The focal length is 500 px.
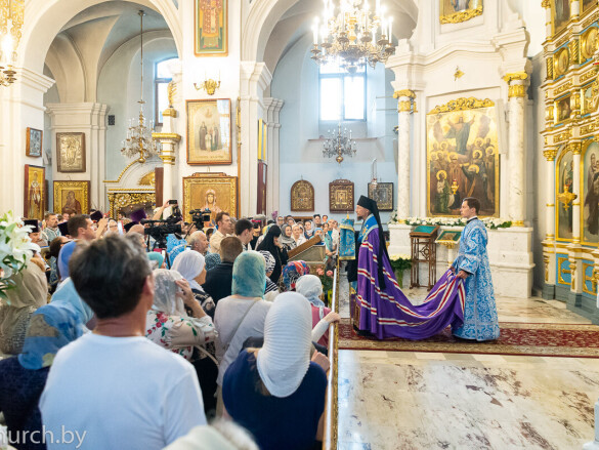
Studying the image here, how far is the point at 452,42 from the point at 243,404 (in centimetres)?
1074

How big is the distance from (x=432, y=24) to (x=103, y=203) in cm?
1323

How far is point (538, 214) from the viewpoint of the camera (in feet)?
35.1

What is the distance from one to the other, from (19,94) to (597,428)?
565 inches

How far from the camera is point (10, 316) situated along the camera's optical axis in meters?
2.72

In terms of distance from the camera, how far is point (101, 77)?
64.3ft

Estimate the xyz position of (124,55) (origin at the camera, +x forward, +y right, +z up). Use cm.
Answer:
(1969, -684, 660)

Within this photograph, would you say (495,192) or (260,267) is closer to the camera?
(260,267)

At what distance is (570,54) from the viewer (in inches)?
335

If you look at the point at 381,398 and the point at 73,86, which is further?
the point at 73,86

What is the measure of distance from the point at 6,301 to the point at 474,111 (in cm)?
1044

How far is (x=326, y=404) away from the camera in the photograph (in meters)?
2.18

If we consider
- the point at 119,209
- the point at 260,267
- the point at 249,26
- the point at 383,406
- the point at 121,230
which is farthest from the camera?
the point at 119,209

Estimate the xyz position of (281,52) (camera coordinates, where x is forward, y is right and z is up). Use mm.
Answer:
(17493, -640, 5993)

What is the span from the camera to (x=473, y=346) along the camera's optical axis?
6.11 meters

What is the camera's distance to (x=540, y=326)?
7.29 meters

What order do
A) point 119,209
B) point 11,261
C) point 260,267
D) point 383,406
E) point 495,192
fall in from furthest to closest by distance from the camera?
1. point 119,209
2. point 495,192
3. point 383,406
4. point 260,267
5. point 11,261

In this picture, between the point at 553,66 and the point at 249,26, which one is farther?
the point at 249,26

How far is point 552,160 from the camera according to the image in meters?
9.46

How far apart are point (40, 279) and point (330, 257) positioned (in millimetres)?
6771

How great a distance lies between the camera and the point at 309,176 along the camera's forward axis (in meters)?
20.7

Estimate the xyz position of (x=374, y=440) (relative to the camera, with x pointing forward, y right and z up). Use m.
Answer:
(3.56, 0.53, -1.53)

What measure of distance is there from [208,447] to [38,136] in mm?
15280
